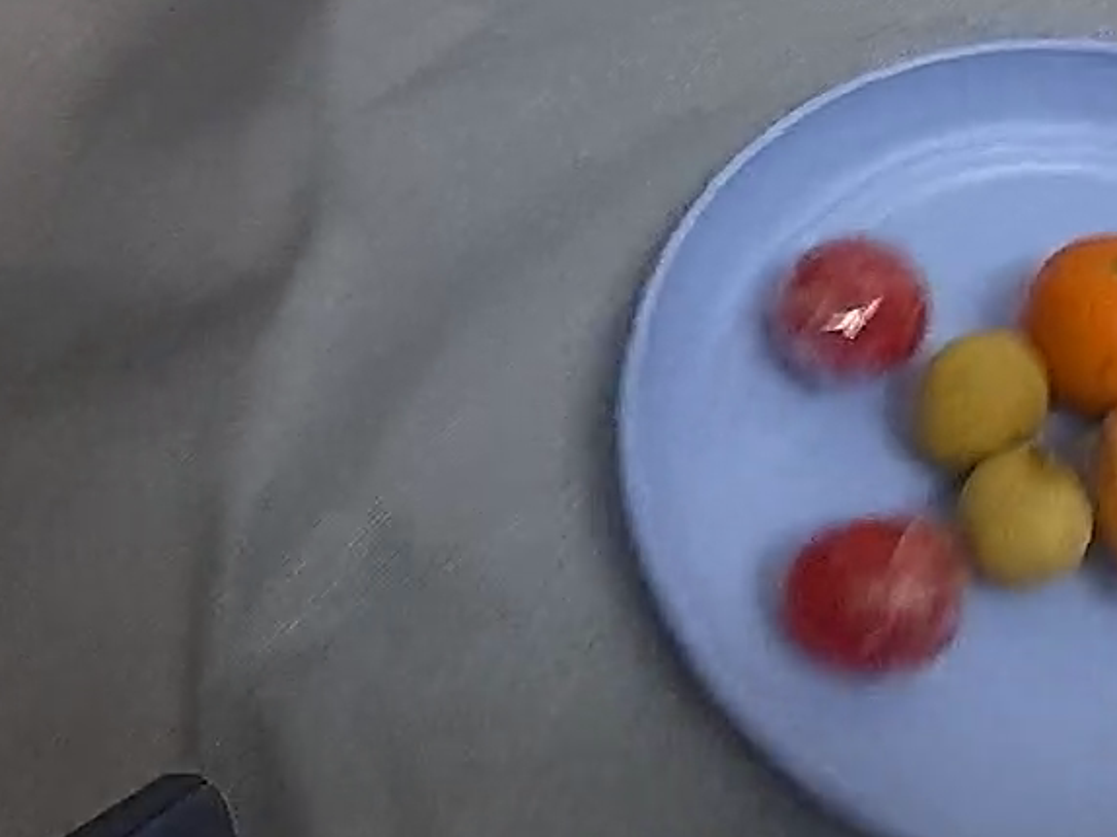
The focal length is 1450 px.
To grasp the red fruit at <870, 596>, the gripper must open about 0.03 m.
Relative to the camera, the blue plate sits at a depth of 0.27 m.
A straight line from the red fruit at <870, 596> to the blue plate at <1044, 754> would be 0.05 m long.
